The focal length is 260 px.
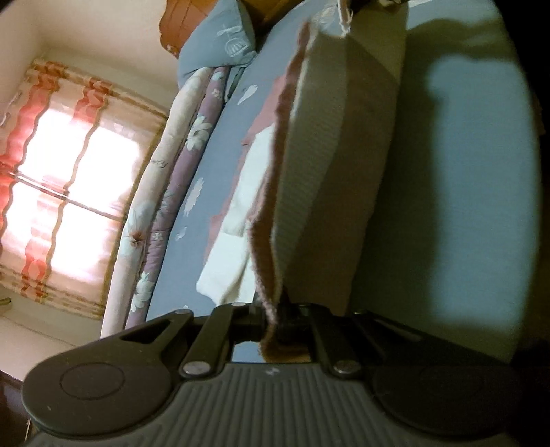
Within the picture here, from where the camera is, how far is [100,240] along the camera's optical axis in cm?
201.8

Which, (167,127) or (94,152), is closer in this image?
(167,127)

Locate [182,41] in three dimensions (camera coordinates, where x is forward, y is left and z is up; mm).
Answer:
(1249, 587, 1243)

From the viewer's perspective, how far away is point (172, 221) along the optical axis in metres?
0.990

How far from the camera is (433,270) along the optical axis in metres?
0.154

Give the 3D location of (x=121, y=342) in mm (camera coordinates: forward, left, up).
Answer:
(64, 47, -34)

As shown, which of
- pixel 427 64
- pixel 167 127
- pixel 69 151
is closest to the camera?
pixel 427 64

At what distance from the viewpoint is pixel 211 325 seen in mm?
83

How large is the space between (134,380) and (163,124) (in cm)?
261.0

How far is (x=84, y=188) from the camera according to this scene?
188.3 cm

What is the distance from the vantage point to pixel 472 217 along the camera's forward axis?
138 mm

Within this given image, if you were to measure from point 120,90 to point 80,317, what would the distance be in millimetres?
2286

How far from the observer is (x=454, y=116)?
16.3 centimetres

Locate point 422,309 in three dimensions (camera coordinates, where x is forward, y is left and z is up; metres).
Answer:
(0.151, -0.106, -0.055)

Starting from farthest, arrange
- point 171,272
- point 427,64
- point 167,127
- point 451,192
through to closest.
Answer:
point 167,127 → point 171,272 → point 427,64 → point 451,192

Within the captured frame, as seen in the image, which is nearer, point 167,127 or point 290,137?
point 290,137

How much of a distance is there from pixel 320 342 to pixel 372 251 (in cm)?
15.1

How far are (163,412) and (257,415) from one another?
0.021 m

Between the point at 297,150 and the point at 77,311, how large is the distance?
278.3 centimetres

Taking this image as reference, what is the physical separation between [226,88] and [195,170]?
1.331ft

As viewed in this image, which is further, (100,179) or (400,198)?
(100,179)

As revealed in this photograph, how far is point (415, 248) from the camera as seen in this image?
173 millimetres

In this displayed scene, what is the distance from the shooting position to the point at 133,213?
93.8 cm
